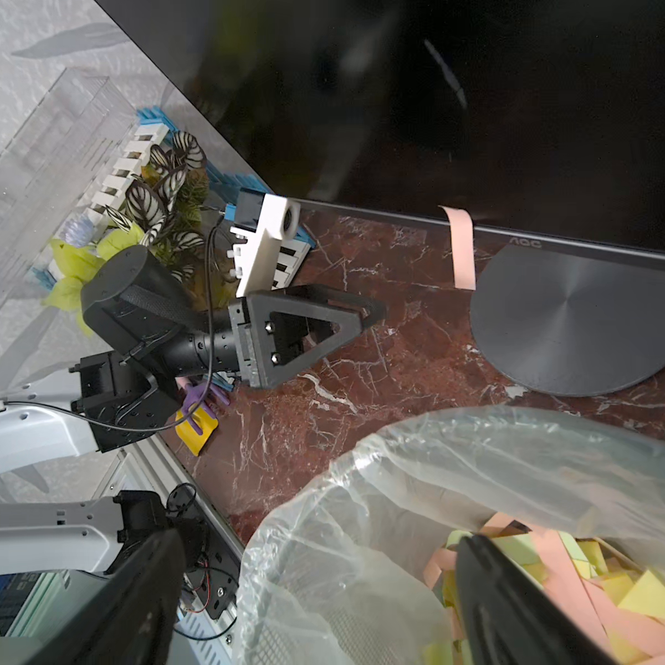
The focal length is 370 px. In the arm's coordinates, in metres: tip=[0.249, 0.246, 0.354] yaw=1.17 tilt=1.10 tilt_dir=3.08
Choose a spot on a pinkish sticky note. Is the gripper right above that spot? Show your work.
Pinkish sticky note: pixel (459, 218)
Spot straight below the gripper: (528, 568)
Gap right in the image: about 0.035 m (as if seen from straight overhead; perspective puts the point's pixel left of the landing spot)
Gap up in the image: about 0.223 m
Image right, in the arm's axes = (cos(yaw), sin(yaw)) = (cos(1.17), sin(1.17)) = (0.390, 0.921)
Image up, in the arm's axes = (-sin(yaw), cos(yaw)) = (-0.921, 0.390)
Move = gap right * image right + gap up * image up = 0.035 * (0.390, 0.921) + 0.223 * (-0.921, 0.390) = (-0.192, 0.119) m
Goal = tip + move = (0.249, 0.246) + (-0.192, 0.119) = (0.057, 0.365) m
Length of the move = sqrt((-0.192)^2 + 0.119^2) = 0.226 m
Lined up (within 0.02 m)? 0.226 >= 0.02, so no
